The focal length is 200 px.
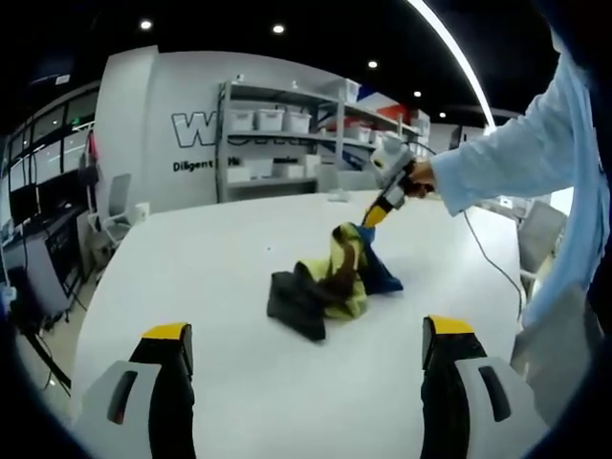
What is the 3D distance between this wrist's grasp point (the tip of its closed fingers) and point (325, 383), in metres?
0.15

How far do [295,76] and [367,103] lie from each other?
1.69 metres

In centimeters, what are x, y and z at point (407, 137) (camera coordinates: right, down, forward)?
(231.5, -215.9, 403.0)

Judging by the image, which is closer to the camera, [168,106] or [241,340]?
[241,340]

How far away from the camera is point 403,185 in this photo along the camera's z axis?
0.35 meters

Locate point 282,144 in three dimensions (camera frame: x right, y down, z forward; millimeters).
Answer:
(-394, -1229, 2778)

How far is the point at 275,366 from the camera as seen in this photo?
21.1 centimetres

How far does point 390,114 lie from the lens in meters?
3.83

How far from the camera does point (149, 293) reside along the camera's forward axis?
0.976 ft

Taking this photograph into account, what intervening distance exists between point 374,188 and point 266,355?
1694 mm

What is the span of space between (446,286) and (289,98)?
2.76m

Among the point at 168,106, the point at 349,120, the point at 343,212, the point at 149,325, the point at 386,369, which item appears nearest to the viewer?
the point at 386,369

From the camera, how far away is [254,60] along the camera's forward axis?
2.08m

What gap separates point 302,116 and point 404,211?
179.3cm

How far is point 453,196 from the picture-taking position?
31.1 cm

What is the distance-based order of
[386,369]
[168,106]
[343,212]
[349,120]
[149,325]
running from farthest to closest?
[349,120], [168,106], [343,212], [149,325], [386,369]

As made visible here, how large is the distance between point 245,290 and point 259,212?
0.53m

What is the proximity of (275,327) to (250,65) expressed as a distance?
3139 mm

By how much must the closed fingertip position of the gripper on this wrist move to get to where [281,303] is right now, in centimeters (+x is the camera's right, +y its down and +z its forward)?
(-4.2, 6.9, 18.2)

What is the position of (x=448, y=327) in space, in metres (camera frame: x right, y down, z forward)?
(0.070, 0.049, 0.075)

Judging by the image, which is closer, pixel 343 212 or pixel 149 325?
pixel 149 325

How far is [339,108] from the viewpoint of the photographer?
234.8 centimetres

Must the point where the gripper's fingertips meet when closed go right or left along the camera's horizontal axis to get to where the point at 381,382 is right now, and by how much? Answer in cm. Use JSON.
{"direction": "right", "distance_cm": 9.1}

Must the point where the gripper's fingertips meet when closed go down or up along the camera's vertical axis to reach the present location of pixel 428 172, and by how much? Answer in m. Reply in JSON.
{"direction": "up", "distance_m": 0.163}

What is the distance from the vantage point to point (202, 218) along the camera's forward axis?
746 mm

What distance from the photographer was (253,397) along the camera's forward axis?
164 mm

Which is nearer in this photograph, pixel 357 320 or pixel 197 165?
pixel 357 320
